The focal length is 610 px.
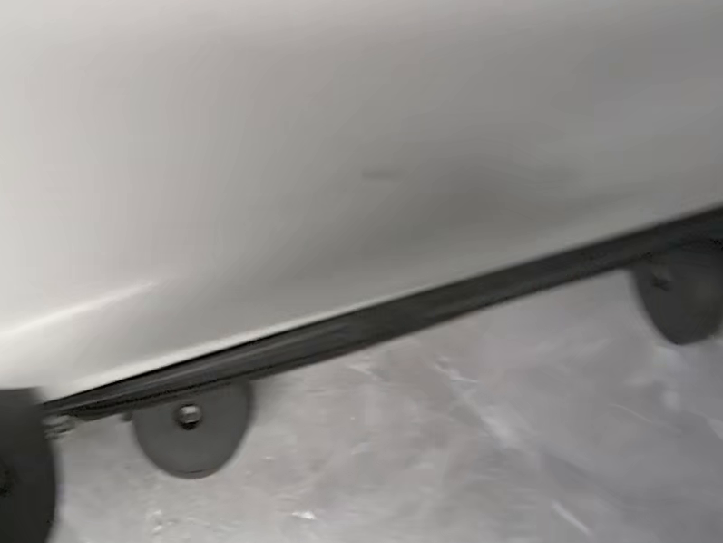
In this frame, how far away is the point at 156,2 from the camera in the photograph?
0.357 feet

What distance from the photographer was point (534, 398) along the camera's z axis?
0.308m

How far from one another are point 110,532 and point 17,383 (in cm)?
23.5

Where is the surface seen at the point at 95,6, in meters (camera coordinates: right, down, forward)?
(-0.050, -0.046, 0.109)

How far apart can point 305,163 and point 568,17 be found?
0.047 m

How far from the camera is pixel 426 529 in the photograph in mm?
306

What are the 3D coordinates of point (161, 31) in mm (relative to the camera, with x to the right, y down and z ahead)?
(-37, -41, 109)

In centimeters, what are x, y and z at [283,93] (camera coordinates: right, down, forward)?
(-1.5, -2.9, 11.0)

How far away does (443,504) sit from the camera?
0.306 meters

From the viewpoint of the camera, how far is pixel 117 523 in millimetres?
314

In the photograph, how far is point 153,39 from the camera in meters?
0.109

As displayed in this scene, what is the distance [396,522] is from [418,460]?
0.102 feet

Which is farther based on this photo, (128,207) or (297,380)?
(297,380)

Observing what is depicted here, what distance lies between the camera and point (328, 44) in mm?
110

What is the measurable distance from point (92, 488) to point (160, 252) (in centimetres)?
26.3

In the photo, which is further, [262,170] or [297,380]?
[297,380]

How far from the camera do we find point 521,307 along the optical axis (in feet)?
1.022

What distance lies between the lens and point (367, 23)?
10.9cm

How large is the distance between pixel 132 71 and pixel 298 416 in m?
0.230

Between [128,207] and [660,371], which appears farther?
[660,371]

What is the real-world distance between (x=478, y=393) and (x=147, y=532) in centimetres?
18.8
